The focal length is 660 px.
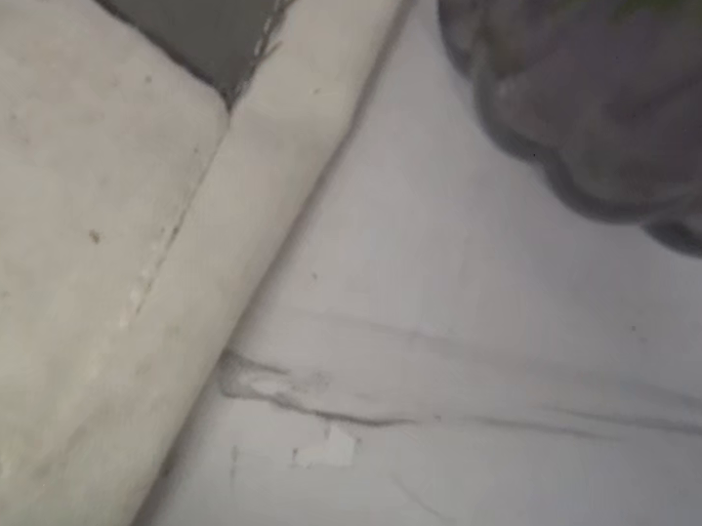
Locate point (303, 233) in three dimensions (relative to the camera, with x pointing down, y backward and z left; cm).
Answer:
(-0.5, -11.8, 0.9)

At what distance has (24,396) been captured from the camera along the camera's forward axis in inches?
3.72

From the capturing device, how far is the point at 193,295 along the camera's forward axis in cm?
10.6

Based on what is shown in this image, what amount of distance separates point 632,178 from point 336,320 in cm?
5.1

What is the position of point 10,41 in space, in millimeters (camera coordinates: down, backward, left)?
(-37, -111, 62)

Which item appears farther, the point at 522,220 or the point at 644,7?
the point at 522,220

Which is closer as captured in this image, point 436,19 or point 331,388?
point 331,388

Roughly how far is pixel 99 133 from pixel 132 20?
0.023m

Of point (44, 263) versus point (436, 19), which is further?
point (436, 19)

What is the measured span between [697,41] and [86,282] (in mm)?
91

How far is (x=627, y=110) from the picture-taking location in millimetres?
105

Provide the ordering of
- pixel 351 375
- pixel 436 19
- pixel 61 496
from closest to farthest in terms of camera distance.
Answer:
pixel 61 496
pixel 351 375
pixel 436 19

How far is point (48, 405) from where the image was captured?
95 mm

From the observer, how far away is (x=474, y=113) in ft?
0.424

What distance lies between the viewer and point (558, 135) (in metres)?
0.115

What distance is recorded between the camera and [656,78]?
99 mm

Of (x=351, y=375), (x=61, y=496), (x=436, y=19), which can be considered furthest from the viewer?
(x=436, y=19)

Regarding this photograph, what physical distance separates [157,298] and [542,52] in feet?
0.227

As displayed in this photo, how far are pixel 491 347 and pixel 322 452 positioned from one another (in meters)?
0.034

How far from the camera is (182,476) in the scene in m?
0.104

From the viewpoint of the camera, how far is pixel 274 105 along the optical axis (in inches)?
4.75

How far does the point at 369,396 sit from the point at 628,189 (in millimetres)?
52

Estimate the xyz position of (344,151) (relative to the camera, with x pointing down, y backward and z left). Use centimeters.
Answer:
(-1.9, -12.3, 0.2)
